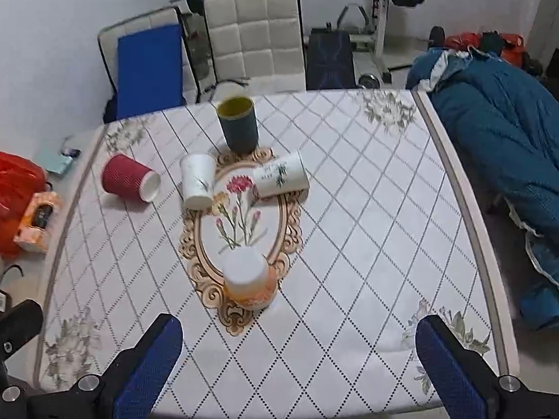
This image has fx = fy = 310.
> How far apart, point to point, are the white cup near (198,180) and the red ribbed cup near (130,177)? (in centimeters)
~14.7 cm
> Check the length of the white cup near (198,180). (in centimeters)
~10.5 cm
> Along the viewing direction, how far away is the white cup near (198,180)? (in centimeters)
~52.3 cm
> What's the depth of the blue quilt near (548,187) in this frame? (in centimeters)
~90.5 cm
